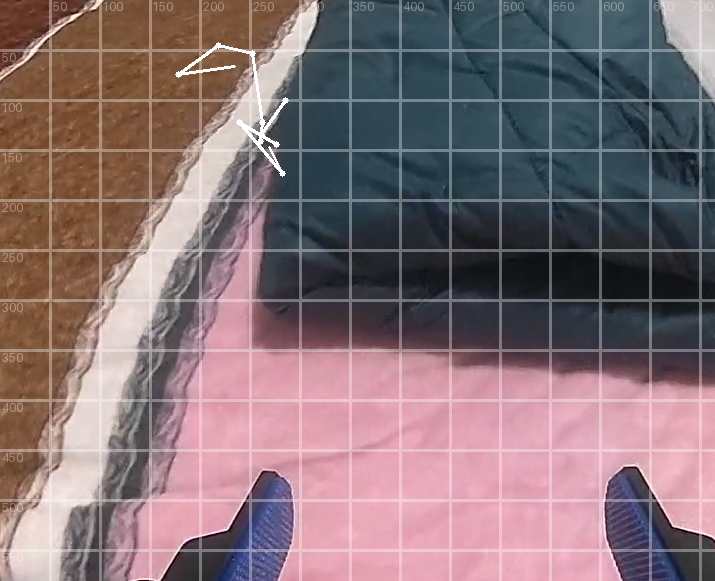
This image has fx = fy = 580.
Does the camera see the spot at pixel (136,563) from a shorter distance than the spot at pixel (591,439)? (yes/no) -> yes
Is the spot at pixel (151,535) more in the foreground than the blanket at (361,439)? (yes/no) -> yes
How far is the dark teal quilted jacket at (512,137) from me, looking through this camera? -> I'd estimate 23.5cm.
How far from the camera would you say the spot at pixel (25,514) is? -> 22.6cm from the camera.
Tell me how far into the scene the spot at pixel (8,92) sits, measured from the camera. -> The spot at pixel (8,92) sits about 46.8cm away.
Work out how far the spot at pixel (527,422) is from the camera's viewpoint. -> It's about 27.0cm away.
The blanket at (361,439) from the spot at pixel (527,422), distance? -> About 8.1cm.
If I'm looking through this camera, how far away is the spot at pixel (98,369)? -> 28.0cm.
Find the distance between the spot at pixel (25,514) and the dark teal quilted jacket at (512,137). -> Straight line: 27.5cm.
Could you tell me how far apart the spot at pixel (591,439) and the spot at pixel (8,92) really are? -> Around 56.5cm.
